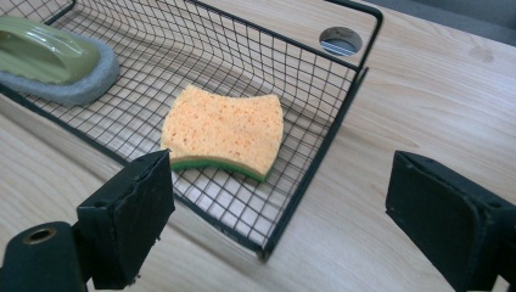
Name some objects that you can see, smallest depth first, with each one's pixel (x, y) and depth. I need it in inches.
1. yellow sponge: [201, 128], 8.6 in
2. green handled scrub brush: [39, 60], 10.1 in
3. black wire basket: [162, 48], 12.1 in

